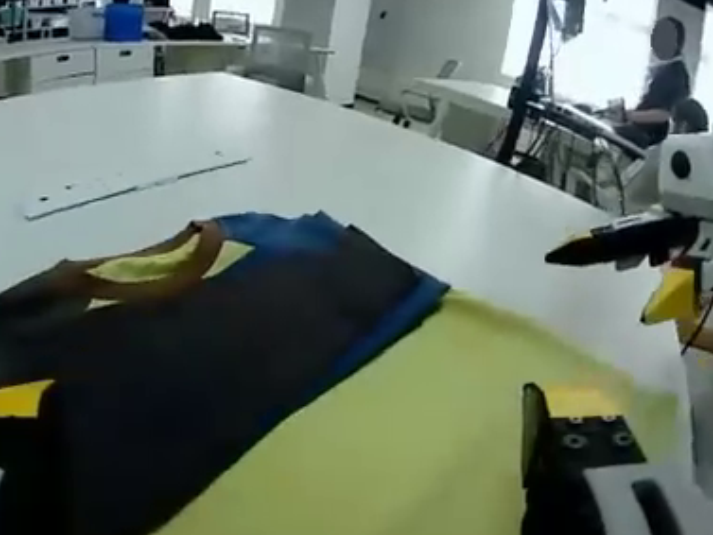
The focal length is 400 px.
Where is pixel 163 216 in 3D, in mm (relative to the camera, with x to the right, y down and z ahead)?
(-171, -44, 324)

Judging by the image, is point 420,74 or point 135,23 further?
point 420,74

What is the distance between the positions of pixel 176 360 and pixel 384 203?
310 millimetres

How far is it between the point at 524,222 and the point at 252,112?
513 millimetres

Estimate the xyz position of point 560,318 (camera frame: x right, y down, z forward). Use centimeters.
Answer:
(18.7, 5.0, 32.7)

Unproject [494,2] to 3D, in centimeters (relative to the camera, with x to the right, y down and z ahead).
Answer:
(177.7, -299.1, 374.0)

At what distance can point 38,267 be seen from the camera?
22.4 cm

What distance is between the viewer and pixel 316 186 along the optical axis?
451 mm

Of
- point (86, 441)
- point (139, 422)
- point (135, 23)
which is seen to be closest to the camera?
point (86, 441)

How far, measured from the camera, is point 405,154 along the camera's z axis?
0.640 m

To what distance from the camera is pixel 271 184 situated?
43.0cm

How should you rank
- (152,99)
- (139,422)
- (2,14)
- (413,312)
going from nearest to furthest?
(139,422), (413,312), (152,99), (2,14)

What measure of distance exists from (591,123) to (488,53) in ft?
13.372

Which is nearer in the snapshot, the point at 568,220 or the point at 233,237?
the point at 233,237

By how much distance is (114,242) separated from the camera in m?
0.274

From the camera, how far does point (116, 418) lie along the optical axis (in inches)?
6.17

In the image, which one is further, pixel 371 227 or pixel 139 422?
pixel 371 227

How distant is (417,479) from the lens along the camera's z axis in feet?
0.583

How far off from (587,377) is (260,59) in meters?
2.883

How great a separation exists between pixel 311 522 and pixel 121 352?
13.4cm

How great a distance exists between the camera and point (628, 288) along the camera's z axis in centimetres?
41.0

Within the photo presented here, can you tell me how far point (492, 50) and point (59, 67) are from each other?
435.8 centimetres

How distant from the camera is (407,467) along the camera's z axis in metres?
0.182
